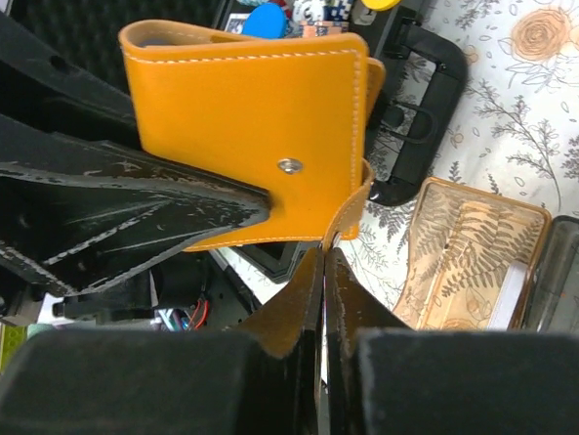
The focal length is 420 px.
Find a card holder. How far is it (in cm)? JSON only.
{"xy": [249, 105], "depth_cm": 12.5}
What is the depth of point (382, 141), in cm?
37.5
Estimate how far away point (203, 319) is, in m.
0.47
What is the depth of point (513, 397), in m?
0.03
